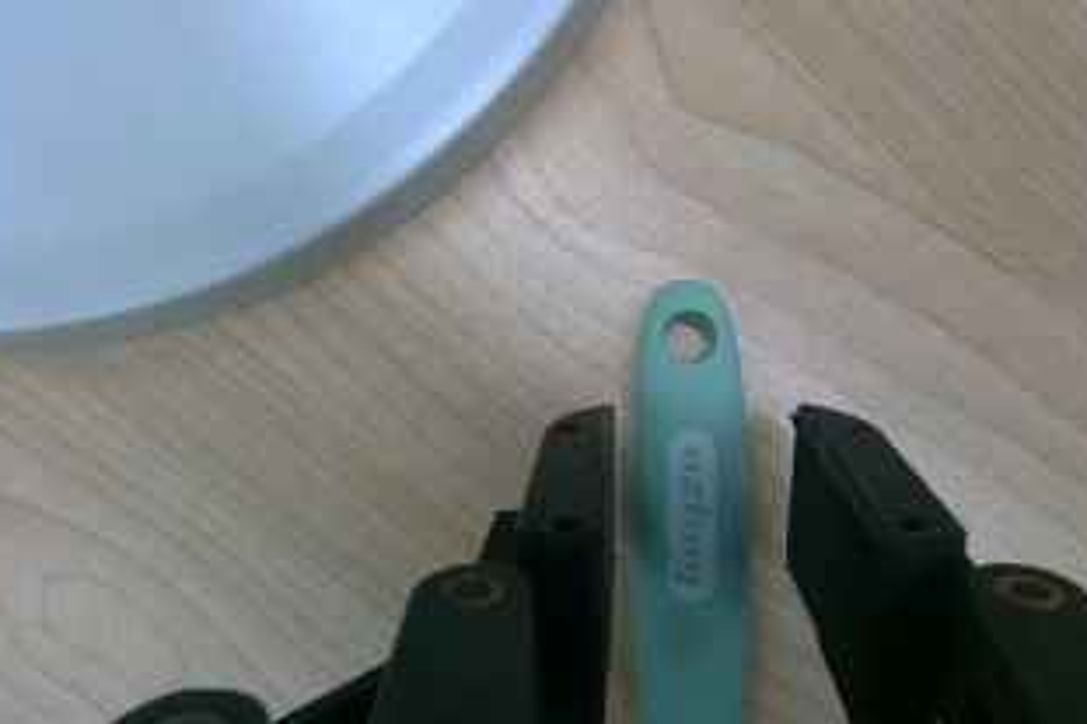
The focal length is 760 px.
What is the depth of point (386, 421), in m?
0.12
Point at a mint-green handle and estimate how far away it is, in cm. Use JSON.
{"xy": [690, 533], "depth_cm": 9.4}
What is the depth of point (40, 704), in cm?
11.2
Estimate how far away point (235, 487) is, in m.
0.11
